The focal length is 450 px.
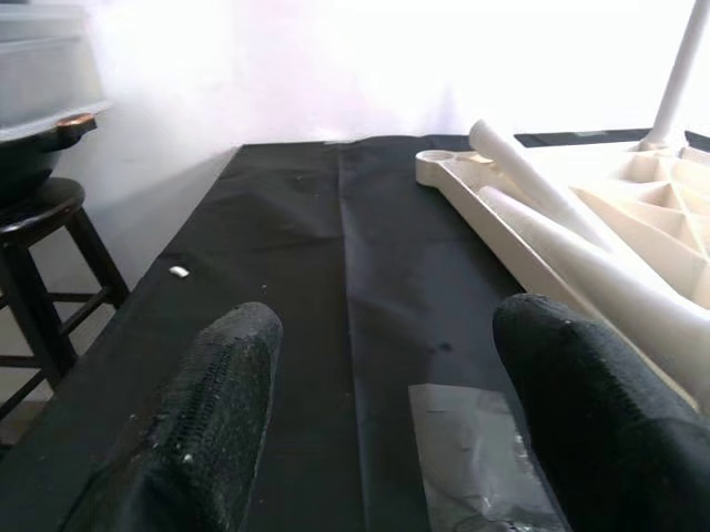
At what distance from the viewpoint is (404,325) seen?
0.319 metres

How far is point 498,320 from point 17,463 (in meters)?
0.264

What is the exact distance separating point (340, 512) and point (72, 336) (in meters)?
0.860

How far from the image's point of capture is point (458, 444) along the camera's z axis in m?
0.228

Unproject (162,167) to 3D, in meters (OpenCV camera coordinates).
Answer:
(-0.365, -0.182, 0.825)

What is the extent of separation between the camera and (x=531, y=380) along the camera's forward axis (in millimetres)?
85

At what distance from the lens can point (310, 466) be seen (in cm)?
22.0

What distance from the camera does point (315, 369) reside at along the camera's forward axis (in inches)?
11.08

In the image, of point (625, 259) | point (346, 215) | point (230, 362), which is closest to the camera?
point (230, 362)

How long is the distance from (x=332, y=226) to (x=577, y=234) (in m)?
0.235

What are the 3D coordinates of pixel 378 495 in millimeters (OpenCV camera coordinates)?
(8, 105, 205)

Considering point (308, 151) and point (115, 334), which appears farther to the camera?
point (308, 151)

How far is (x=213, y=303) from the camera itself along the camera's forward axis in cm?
35.7

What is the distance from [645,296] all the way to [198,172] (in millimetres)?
768

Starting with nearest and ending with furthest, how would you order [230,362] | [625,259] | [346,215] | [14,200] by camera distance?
[230,362] → [625,259] → [346,215] → [14,200]

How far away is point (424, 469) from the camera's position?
0.711 feet

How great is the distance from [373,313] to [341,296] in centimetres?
3.5

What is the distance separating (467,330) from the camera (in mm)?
310

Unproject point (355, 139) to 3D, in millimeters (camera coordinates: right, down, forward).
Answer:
(-9, -231, 813)

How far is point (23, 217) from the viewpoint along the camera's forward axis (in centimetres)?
63.1

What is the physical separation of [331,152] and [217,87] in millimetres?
230

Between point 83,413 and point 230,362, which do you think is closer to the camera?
point 230,362

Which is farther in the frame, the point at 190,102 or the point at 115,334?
the point at 190,102
